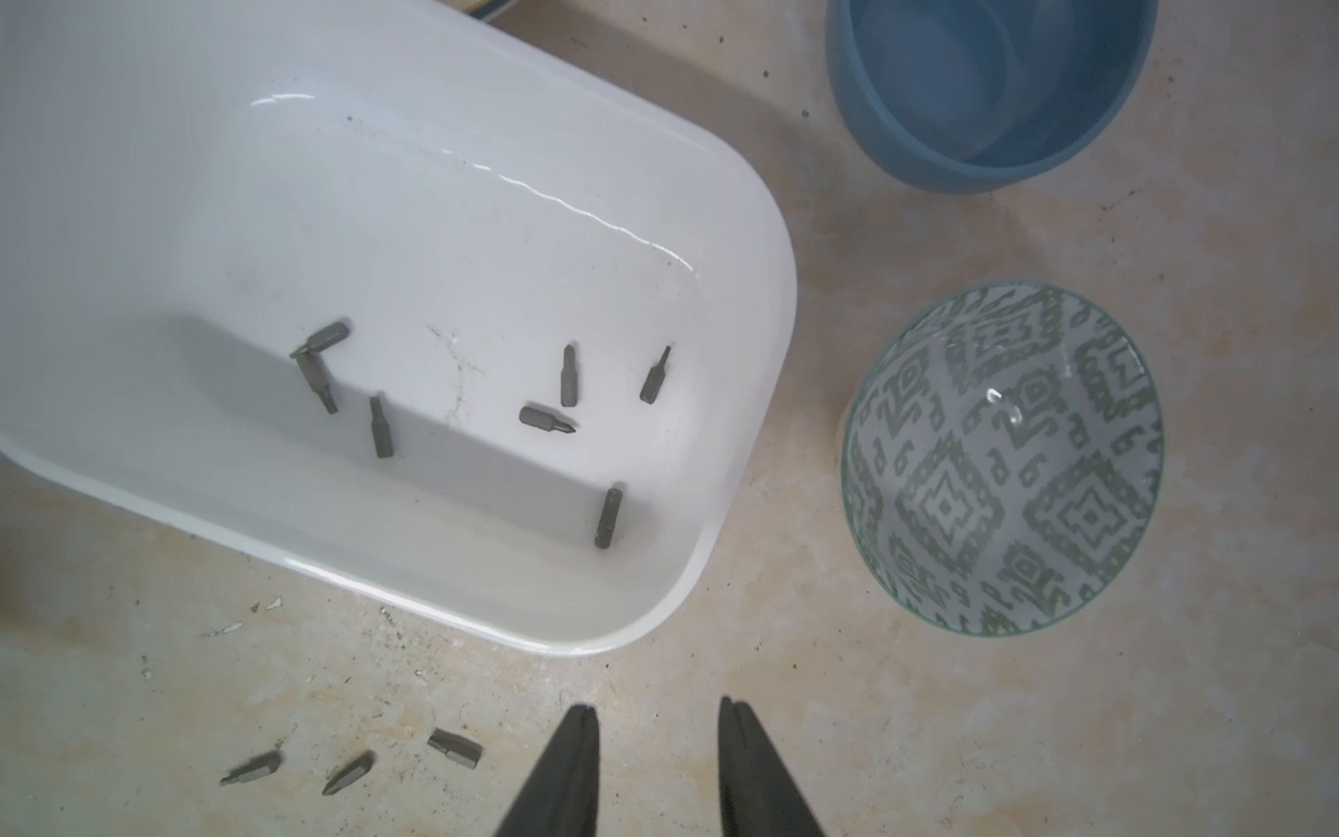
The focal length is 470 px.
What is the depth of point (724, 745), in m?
0.086
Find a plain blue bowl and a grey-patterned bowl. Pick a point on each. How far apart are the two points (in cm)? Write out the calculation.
Plain blue bowl: pixel (978, 91), depth ≈ 20.6 cm
Grey-patterned bowl: pixel (1001, 448), depth ≈ 20.8 cm
Offset across the image ≈ 14.7 cm
Depth offset = 20.8 - 20.6 = 0.2 cm
Distance = sqrt(offset across the image^2 + depth offset^2) = sqrt(14.7^2 + 0.2^2) = 14.7 cm
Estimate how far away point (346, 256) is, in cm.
19.9
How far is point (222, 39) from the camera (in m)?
0.159
